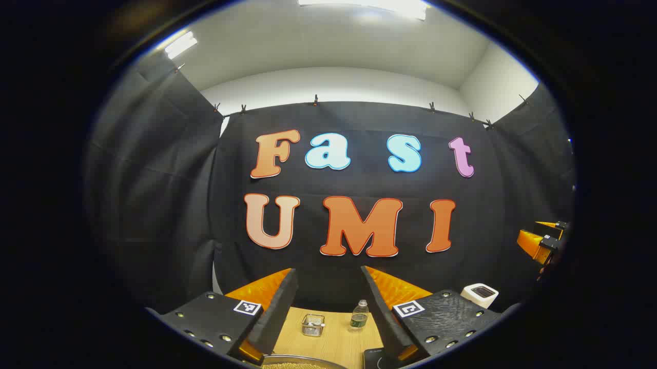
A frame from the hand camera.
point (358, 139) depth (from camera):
54.4 centimetres
